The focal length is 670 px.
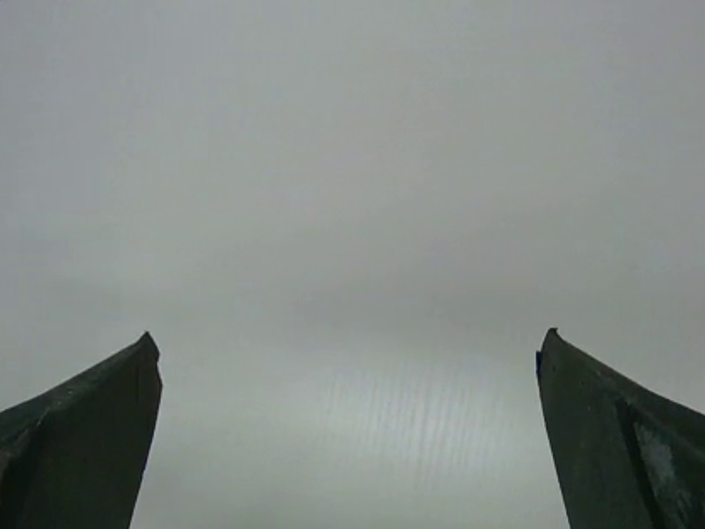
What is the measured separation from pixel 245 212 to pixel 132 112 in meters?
0.183

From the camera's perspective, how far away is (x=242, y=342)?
0.476 m

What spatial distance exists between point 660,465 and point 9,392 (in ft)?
1.866

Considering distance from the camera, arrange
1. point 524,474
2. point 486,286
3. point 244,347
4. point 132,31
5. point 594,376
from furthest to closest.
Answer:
point 132,31 → point 244,347 → point 486,286 → point 524,474 → point 594,376

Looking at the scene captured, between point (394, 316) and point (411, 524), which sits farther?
point (394, 316)

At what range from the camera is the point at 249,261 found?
19.70 inches

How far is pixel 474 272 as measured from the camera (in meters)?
0.426

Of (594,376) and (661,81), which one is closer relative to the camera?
(594,376)

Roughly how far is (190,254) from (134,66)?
23.0 cm

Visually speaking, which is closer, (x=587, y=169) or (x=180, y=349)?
(x=587, y=169)

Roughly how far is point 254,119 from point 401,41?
0.440ft

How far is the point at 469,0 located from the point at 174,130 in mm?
269

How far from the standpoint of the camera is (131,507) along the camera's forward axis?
0.134 meters

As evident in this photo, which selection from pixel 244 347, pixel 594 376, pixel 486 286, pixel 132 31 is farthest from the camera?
pixel 132 31

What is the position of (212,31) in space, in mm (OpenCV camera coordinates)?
(-128, -213, 616)

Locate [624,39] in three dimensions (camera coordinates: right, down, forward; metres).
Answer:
(0.184, -0.152, 0.446)

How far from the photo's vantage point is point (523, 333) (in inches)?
15.72

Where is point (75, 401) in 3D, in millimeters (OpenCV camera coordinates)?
(-46, 23, 112)

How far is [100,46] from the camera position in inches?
26.67

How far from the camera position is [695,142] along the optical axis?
40.1 centimetres

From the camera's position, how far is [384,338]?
43.5cm

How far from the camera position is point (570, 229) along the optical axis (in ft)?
1.352

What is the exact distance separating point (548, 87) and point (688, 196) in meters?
0.123
